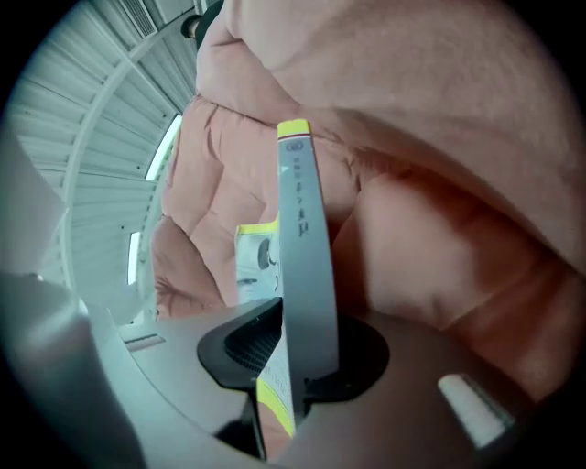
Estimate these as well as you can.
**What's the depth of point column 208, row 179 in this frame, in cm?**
Roughly 25 cm.

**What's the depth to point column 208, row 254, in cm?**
Roughly 28 cm.

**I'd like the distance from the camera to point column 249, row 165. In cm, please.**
Roughly 19 cm.

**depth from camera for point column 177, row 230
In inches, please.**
Roughly 13 in.

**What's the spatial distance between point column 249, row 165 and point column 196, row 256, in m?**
Roughly 0.26 m.

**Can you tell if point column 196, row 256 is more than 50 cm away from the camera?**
No.

